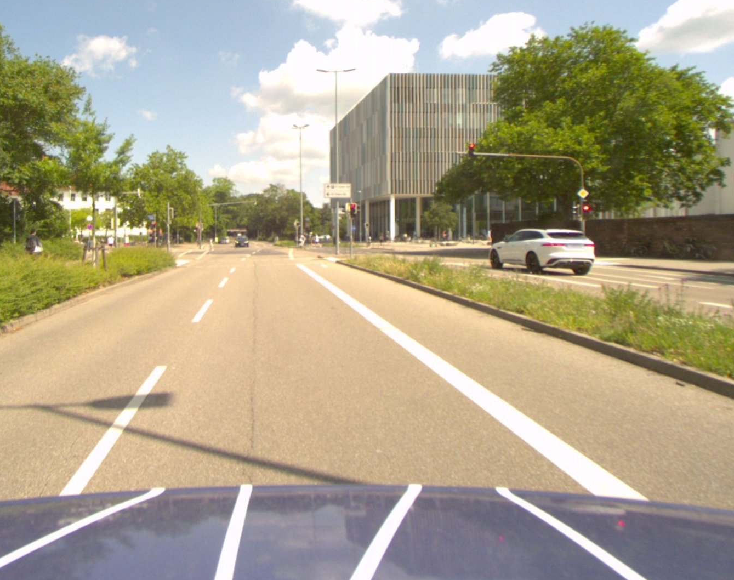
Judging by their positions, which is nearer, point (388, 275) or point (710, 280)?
point (388, 275)

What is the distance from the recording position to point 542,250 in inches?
767

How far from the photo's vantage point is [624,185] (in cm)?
4324

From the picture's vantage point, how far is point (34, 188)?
2491 centimetres

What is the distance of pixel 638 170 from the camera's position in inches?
1528

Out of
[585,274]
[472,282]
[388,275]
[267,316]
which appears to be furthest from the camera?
[585,274]

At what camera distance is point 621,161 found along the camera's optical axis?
34870mm

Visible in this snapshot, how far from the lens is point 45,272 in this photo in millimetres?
9490

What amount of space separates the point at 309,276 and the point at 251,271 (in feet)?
12.5

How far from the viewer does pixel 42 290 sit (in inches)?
337

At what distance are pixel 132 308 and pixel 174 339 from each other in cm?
369

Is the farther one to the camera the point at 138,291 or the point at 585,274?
the point at 585,274

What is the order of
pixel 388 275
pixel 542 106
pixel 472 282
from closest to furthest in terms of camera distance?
pixel 472 282, pixel 388 275, pixel 542 106

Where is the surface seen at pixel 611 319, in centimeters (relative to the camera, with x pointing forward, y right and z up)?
(829, 330, -37)

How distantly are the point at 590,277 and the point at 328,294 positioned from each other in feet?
36.0

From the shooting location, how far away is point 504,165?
34.8 metres

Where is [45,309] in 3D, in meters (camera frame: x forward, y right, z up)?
(8.48, -6.13, -0.45)

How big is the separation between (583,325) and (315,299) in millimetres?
5961

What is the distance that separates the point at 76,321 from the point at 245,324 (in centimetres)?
343

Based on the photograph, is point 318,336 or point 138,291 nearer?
point 318,336

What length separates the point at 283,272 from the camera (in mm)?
20467

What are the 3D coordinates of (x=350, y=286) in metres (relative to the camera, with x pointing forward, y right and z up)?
(14.71, -0.64, 0.09)

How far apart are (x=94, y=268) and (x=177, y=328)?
742cm
